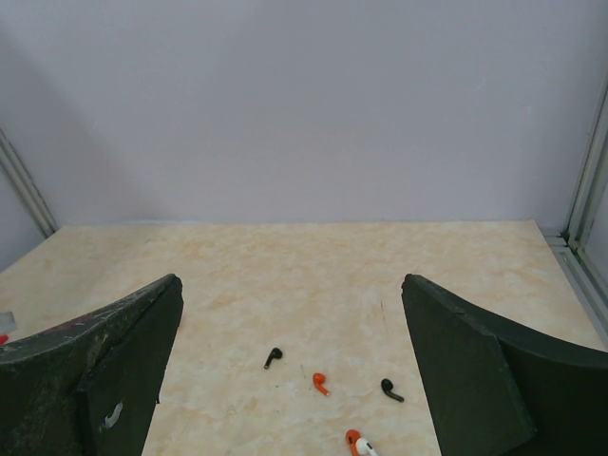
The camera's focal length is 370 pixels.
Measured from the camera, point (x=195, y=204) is 85.2 centimetres away.
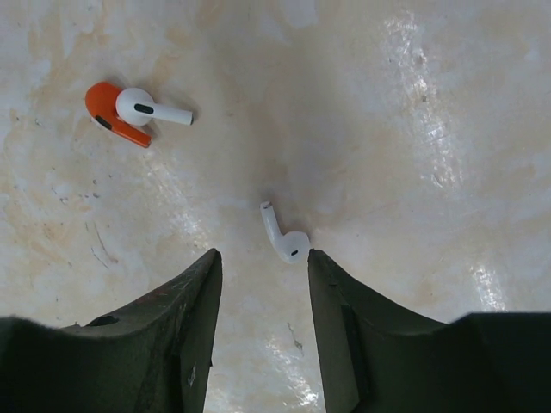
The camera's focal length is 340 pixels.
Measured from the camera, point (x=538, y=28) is 11.9 centimetres away.
